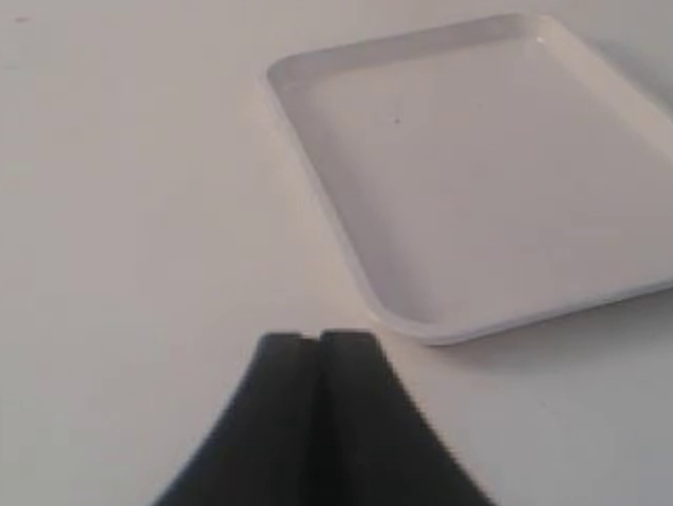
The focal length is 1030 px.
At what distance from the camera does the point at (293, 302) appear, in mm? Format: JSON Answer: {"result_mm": 423}
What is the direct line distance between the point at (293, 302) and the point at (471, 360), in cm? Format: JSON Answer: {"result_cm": 7.6}
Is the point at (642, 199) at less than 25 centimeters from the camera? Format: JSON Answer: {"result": false}
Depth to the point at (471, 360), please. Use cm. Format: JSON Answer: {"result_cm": 39.7}
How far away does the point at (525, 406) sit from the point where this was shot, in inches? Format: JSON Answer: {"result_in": 14.9}
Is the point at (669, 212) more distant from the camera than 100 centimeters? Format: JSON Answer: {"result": false}
